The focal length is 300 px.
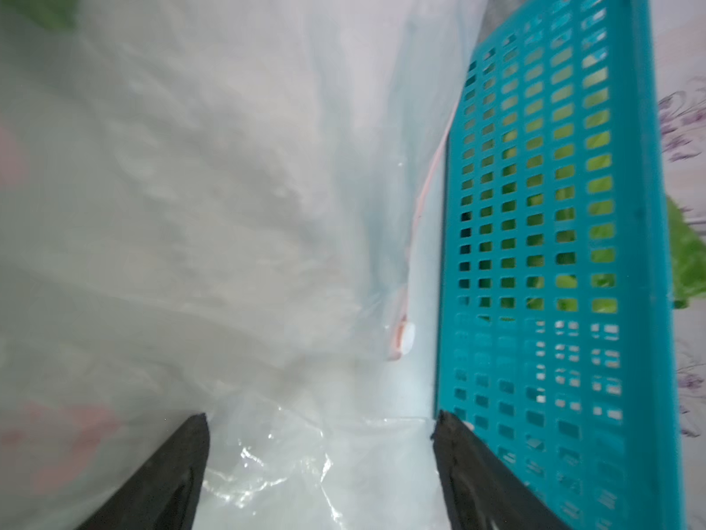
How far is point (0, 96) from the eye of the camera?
0.059 metres

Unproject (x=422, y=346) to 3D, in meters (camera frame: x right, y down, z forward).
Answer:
(0.044, 0.049, 0.198)

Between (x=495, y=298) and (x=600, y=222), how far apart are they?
5.8cm

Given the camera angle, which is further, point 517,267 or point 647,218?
point 517,267

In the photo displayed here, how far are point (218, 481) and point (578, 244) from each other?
179mm

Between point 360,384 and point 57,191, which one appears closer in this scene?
point 57,191

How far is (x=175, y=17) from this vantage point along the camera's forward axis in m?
0.087

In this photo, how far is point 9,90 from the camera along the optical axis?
61mm

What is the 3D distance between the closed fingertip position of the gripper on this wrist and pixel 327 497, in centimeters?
6.3

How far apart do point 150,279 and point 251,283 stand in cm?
3.4

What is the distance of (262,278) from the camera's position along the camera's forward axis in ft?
0.365

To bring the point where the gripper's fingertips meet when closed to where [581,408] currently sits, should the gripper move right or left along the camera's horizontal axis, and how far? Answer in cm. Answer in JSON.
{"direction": "right", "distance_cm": 10.8}

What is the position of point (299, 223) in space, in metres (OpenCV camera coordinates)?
(-0.023, -0.016, 0.123)

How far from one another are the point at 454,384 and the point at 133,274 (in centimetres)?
17.9

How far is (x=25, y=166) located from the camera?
0.206ft

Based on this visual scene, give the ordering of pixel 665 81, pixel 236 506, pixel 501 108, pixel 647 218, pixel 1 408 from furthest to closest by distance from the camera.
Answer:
pixel 665 81 > pixel 501 108 > pixel 647 218 > pixel 236 506 > pixel 1 408

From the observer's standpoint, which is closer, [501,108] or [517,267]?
[517,267]

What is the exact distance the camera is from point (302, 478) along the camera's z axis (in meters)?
0.124

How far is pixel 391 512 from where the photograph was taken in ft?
0.555

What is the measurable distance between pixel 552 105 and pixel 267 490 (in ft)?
0.730

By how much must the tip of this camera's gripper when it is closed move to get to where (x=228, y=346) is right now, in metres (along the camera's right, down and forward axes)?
(-0.034, -0.022, 0.006)

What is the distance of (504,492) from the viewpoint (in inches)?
2.67

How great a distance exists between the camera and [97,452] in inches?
2.88

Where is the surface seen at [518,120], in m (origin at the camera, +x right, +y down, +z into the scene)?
(0.097, -0.080, 0.187)

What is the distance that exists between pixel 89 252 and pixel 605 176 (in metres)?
0.200

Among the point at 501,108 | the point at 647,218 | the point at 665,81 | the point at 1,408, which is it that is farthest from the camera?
the point at 665,81

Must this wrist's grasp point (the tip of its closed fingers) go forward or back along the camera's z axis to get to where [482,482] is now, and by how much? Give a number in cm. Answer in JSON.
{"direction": "back", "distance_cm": 2.3}
